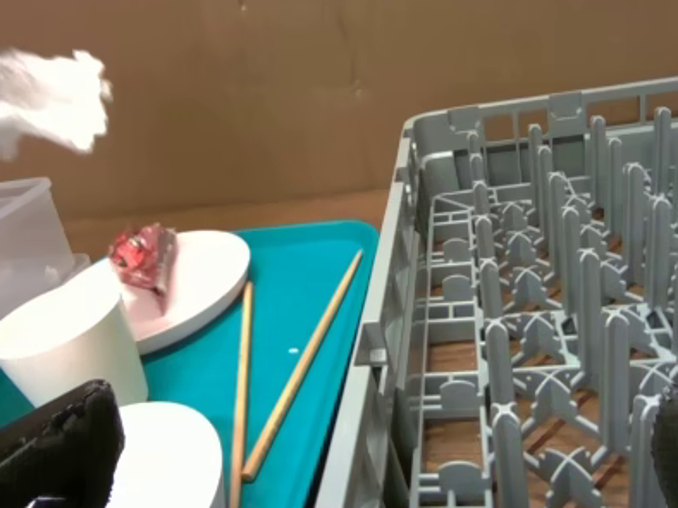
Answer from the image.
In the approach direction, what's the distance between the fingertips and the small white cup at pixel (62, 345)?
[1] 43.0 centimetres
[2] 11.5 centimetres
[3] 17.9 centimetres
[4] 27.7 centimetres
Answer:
3
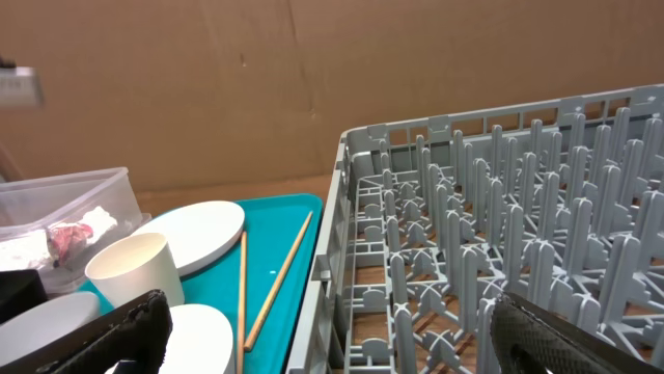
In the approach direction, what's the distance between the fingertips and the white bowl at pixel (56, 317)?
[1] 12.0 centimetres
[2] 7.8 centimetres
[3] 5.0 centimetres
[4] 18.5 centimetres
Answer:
4
